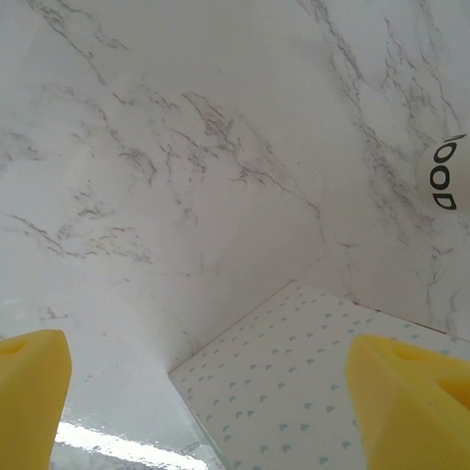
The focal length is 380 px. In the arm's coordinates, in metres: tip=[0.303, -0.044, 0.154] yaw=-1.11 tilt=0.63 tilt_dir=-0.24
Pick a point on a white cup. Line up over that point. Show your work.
White cup: at (468, 173)
Spot straight below the gripper: (107, 273)
Gap right in the image ≈ 0.252 m
Gap up in the image ≈ 0.068 m
Image right, in the arm's axes = (cos(yaw), sin(yaw)) = (cos(-1.11), sin(-1.11)) = (0.445, -0.896)
Image up, in the arm's axes = (-sin(yaw), cos(yaw)) = (0.896, 0.445)
Move = gap right × image right + gap up × image up = 0.252 × (0.445, -0.896) + 0.068 × (0.896, 0.445) = (0.173, -0.196) m
Goal = tip + move = (0.303, -0.044) + (0.173, -0.196) = (0.476, -0.240) m
Distance to move = √(0.173² + (-0.196)²) = 0.261 m
Lined up before moving (within 0.02 m)? 0.261 ≥ 0.02, so no
